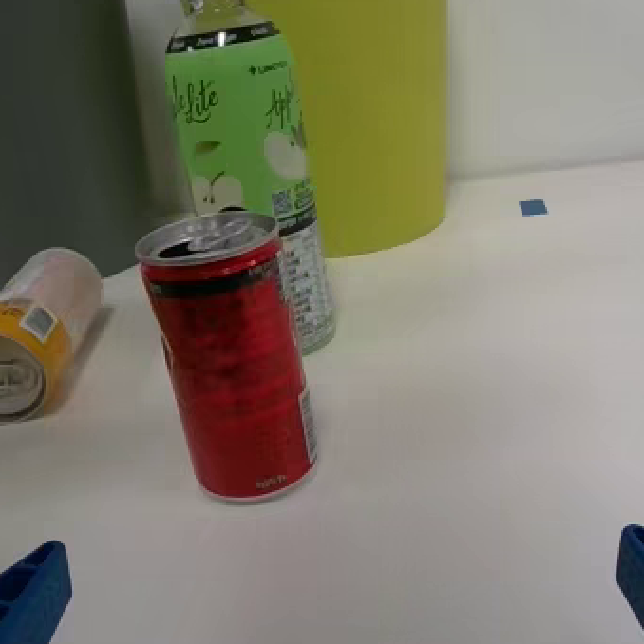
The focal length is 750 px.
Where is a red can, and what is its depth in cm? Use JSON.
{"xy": [223, 310], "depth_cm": 25.7}
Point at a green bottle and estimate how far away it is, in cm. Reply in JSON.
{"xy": [232, 92], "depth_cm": 33.9}
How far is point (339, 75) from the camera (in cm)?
47.6
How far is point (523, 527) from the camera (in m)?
0.27
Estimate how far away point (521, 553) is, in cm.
25.7
